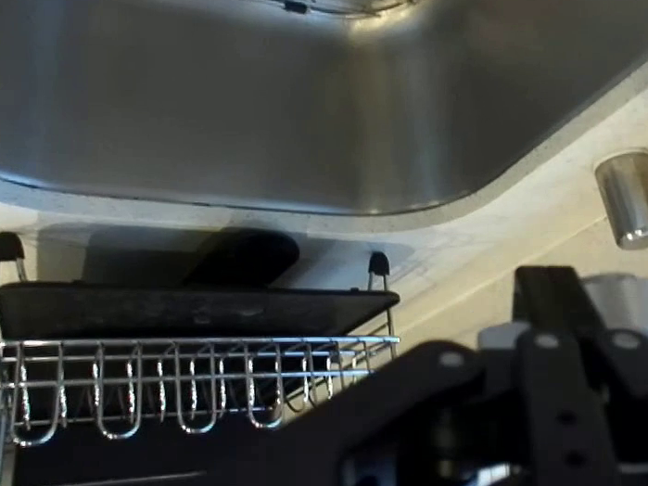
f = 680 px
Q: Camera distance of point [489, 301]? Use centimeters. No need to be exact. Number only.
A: 74
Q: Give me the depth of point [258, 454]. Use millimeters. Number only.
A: 97
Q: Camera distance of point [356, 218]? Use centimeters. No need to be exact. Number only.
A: 58
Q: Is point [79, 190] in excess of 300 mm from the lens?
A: yes
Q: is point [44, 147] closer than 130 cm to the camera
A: yes
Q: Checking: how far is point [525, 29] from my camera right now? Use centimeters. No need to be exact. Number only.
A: 52
